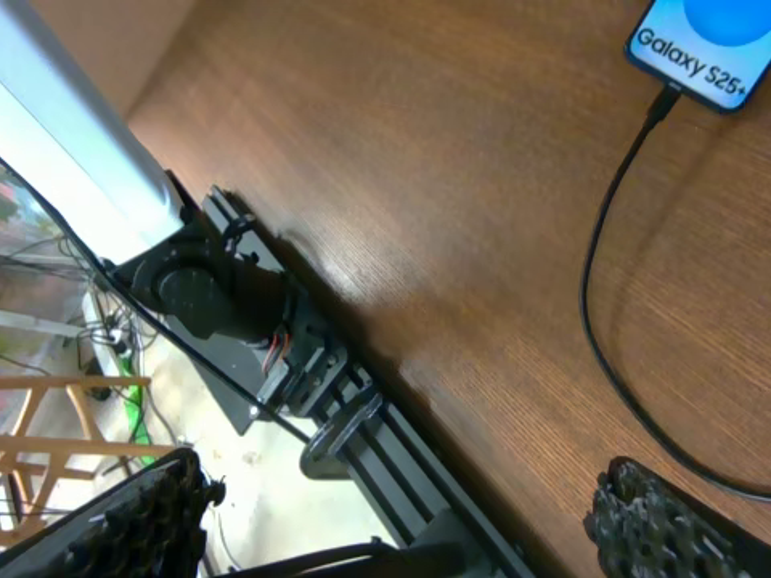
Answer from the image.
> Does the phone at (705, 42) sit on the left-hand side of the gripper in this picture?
no
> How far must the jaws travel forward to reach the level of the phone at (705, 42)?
about 249 mm
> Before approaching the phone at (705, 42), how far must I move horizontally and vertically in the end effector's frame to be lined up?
165 mm to the right and 76 mm up
